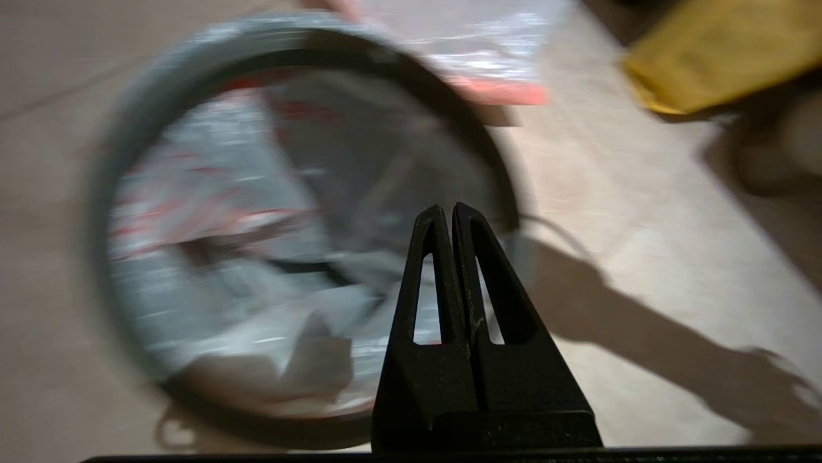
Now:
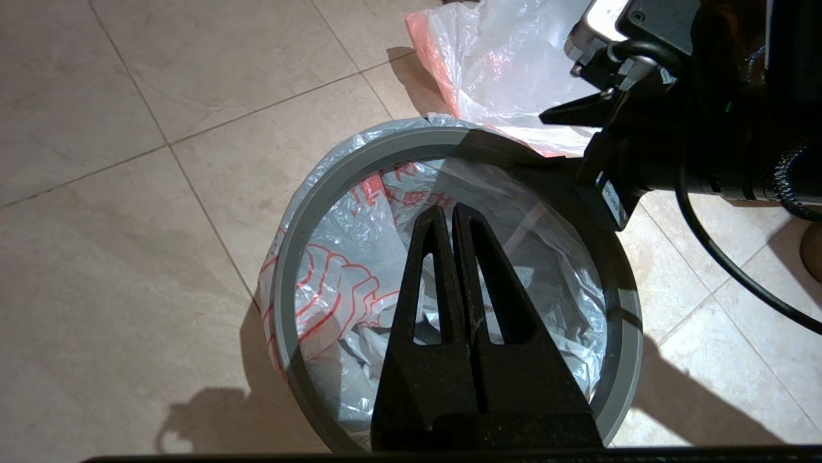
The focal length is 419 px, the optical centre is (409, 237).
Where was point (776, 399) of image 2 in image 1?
[707, 306]
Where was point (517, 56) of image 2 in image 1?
out of view
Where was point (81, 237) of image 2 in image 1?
out of view
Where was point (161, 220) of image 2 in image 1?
[44, 186]
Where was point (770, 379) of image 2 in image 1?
[701, 288]
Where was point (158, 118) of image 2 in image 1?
[23, 70]
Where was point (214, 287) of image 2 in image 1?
hidden
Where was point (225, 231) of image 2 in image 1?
hidden
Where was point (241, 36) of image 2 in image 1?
out of view
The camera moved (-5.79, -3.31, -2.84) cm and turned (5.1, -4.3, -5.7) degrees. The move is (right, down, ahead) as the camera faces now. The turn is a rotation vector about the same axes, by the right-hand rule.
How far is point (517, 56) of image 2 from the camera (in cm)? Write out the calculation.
In image 1: out of view, so can't triangulate
Estimated depth: about 66.2 cm
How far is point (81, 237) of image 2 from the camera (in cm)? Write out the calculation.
In image 1: out of view, so can't triangulate
Estimated depth: about 54.5 cm
